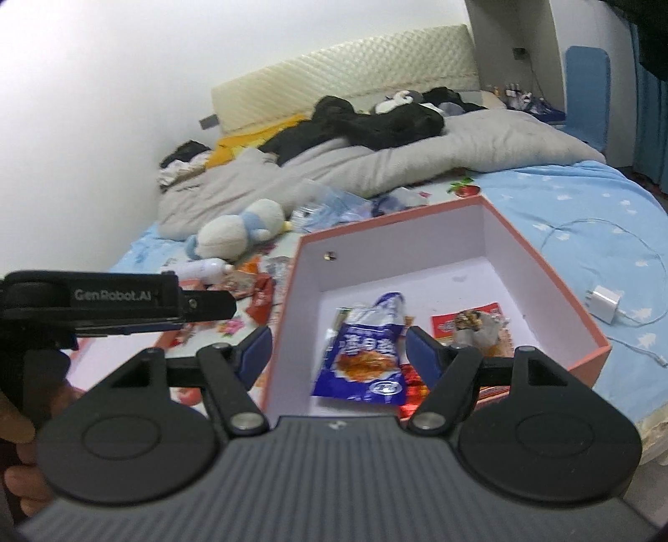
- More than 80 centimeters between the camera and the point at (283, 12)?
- yes
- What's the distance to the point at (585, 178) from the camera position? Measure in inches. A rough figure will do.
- 23 inches from the camera.
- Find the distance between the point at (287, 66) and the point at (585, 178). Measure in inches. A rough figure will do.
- It's about 72 inches.
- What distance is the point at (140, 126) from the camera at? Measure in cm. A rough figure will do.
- 169 centimeters.
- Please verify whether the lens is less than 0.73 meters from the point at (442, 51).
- no
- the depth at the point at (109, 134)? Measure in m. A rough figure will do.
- About 1.41 meters.
